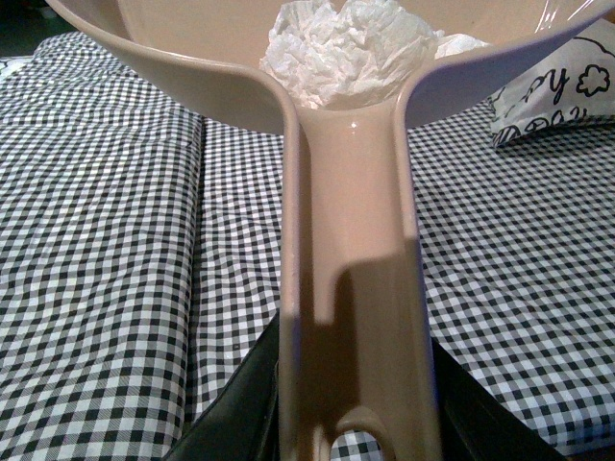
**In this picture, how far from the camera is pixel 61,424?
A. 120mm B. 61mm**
B

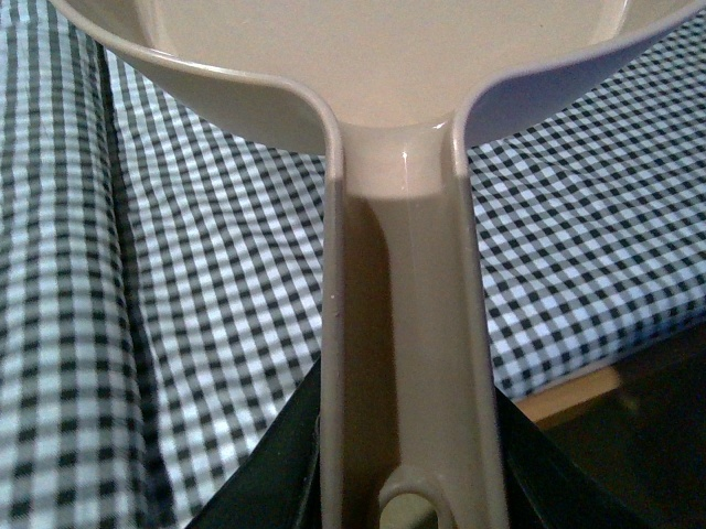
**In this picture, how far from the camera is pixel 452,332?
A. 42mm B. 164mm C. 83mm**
C

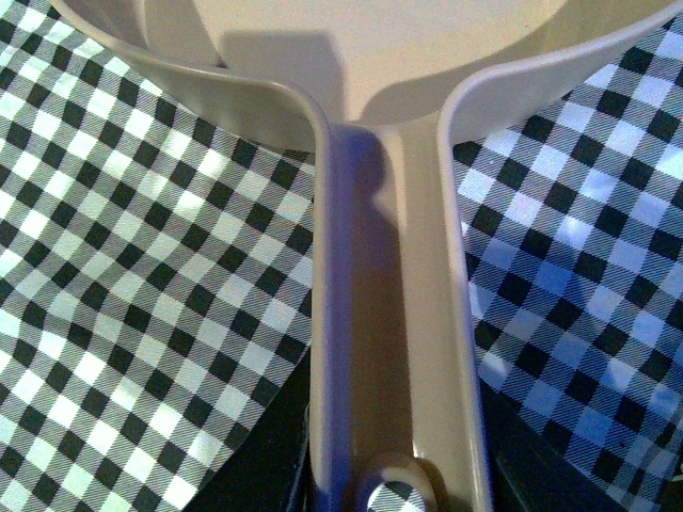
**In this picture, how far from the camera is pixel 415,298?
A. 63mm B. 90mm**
B

